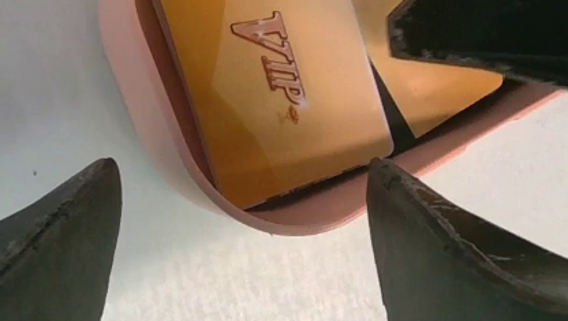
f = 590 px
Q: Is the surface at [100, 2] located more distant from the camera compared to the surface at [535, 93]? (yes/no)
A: no
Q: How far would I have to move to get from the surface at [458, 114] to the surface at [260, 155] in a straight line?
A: 7.0 cm
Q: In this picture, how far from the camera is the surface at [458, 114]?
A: 19.6 cm
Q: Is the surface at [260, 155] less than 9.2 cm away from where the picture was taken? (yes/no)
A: no
